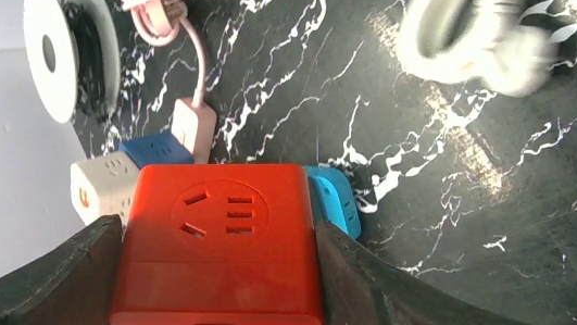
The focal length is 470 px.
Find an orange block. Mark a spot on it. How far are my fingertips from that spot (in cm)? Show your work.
Where the fingertips would meet: at (216, 228), depth ≈ 14.9 cm
Orange block: at (217, 301), depth ≈ 12.5 cm
Forward = object depth - fingertip depth = 12.5 - 14.9 = -2.4 cm
Right of the fingertips ≈ 0.1 cm
Down from the fingertips ≈ 1.7 cm
Total distance = √(forward² + right² + down²) = √((-2.4)² + 0.1² + 1.7²) = 2.9 cm
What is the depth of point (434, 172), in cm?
31.4
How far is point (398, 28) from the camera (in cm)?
30.9
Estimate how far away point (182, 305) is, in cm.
12.4
